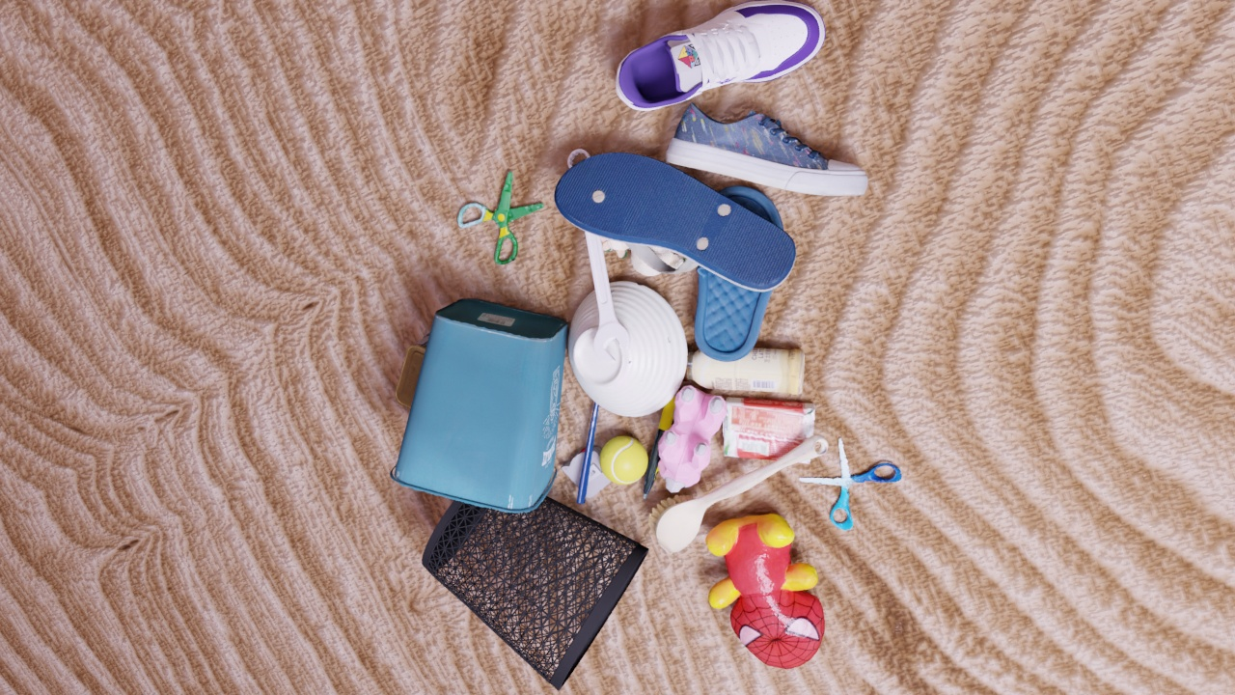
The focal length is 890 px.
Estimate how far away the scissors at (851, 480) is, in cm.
114.7
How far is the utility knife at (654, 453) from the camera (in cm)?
119.1
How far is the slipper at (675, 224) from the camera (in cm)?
104.2
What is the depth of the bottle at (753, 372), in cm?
111.5
